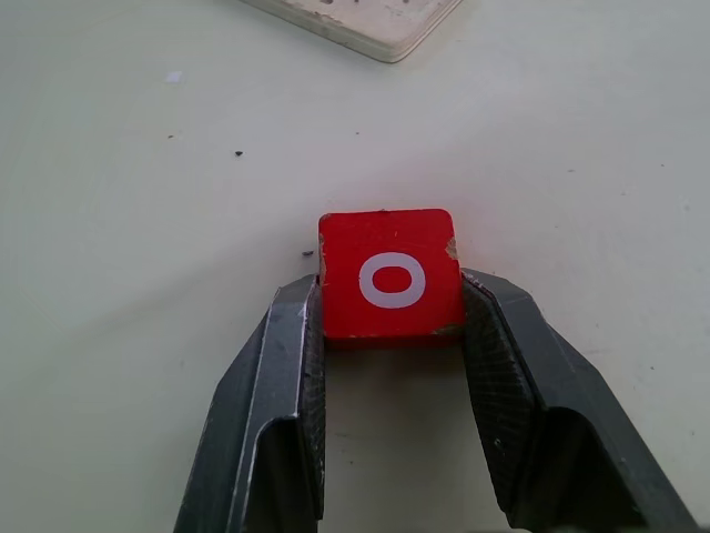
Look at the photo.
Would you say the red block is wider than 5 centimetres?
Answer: nope
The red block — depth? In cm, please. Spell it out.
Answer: ten centimetres
